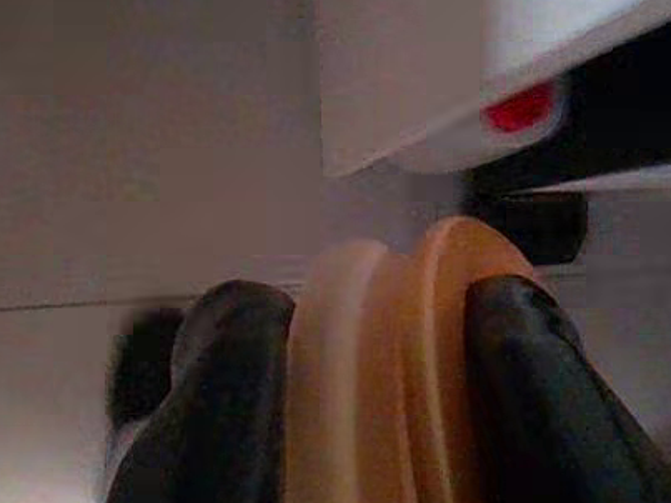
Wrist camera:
How much is the distance from the orange lid at pixel (387, 430) to the point at (492, 380)? -> 1.3 centimeters
Need depth of the point at (483, 42) from the camera. -> 31.0 centimeters
Of the point at (520, 44) and the point at (492, 380), which is a longer way from the camera? -> the point at (520, 44)
What's the z-distance of the orange lid at pixel (387, 430) from the camera? -> 7.2 centimeters
Please tell me whether the point at (137, 472) or the point at (378, 318) is farther from the camera. -> the point at (378, 318)
Depth estimate for the point at (305, 488), please. -> 7.0 centimeters
Tell me the distance between the point at (305, 488) and the point at (520, 44). -> 25.1 centimeters
